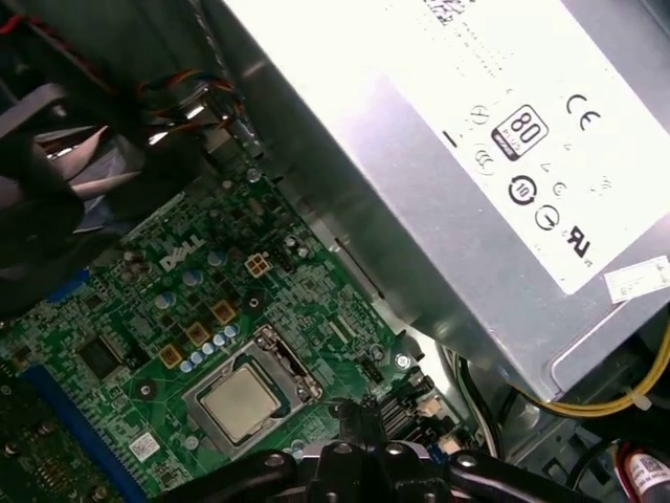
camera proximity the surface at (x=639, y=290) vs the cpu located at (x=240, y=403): surface at (x=639, y=290)
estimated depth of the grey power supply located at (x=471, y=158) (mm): 93
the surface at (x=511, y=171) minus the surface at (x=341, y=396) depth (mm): -137
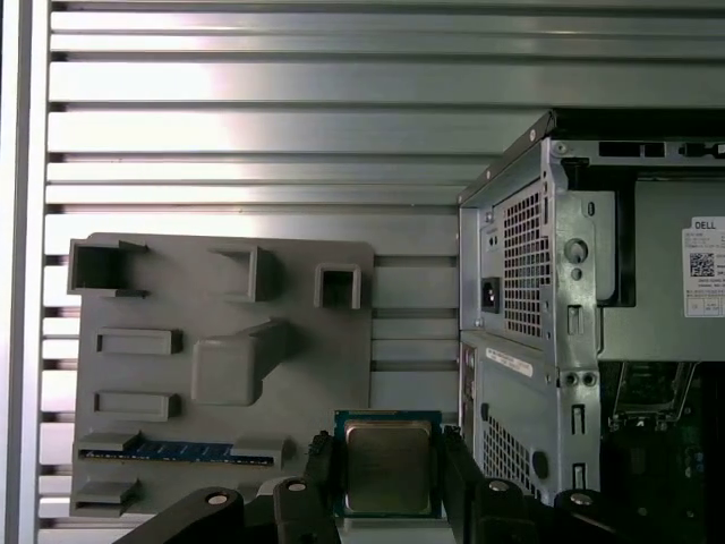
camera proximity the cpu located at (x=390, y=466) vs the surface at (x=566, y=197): cpu located at (x=390, y=466)
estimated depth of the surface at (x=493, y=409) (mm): 252
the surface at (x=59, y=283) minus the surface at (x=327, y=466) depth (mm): 213
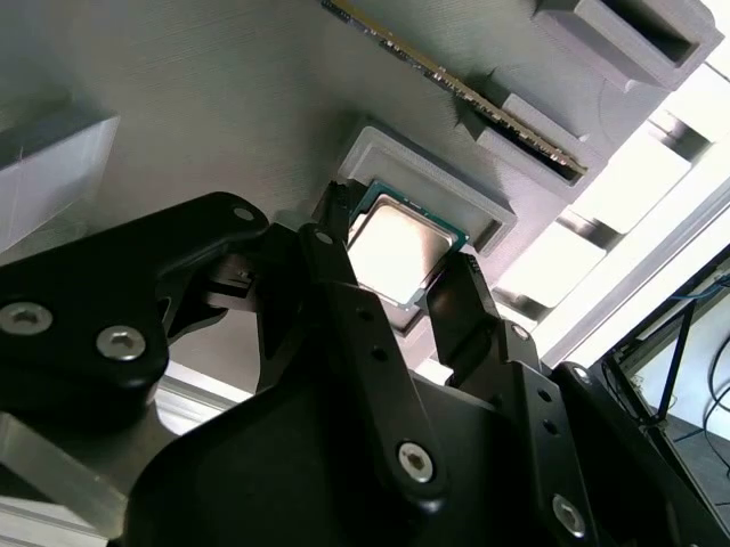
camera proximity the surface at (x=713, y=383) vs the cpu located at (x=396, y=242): cpu located at (x=396, y=242)
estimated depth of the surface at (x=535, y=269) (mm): 176
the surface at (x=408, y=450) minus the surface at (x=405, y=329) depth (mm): -106
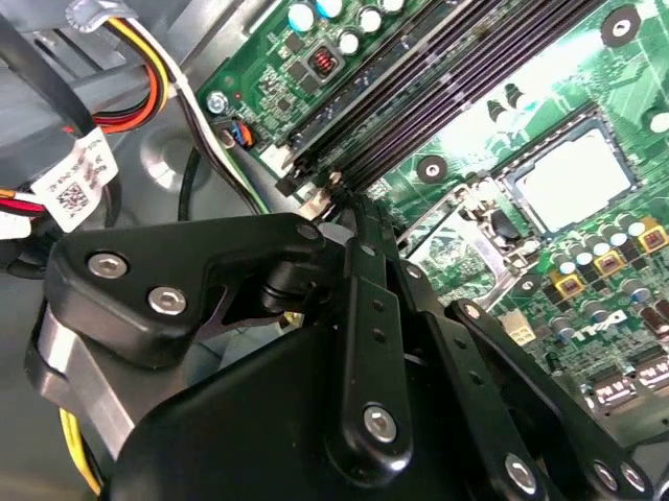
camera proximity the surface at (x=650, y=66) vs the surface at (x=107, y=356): surface at (x=107, y=356)
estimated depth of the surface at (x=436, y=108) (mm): 146
